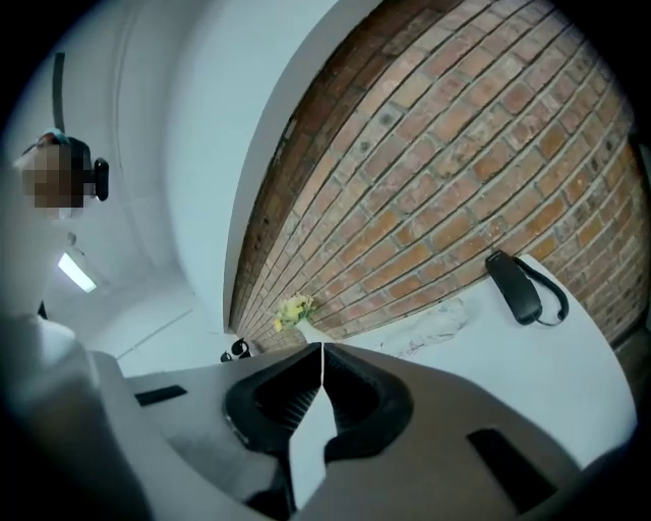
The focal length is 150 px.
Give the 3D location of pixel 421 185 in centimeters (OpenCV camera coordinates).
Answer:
(21.4, -17.5, 28.9)

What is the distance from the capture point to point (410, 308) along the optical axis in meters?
0.422

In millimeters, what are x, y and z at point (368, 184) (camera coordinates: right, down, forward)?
(108, -199, 353)

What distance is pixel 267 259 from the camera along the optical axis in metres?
0.727

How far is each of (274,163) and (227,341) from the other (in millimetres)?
2697

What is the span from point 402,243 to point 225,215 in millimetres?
623

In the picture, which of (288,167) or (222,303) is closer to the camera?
(288,167)

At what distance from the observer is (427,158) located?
25.7cm

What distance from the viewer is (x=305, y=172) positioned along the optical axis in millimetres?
429

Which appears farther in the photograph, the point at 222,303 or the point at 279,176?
the point at 222,303

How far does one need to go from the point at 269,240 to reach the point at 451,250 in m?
0.654

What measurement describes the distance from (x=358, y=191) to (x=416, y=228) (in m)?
0.172

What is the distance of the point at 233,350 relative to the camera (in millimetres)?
1333

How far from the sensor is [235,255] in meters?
0.750

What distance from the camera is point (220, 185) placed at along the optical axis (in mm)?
471

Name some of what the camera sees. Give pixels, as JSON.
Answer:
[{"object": "black telephone", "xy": [516, 288]}]

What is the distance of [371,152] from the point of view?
1.030 ft

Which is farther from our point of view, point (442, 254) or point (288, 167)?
point (288, 167)
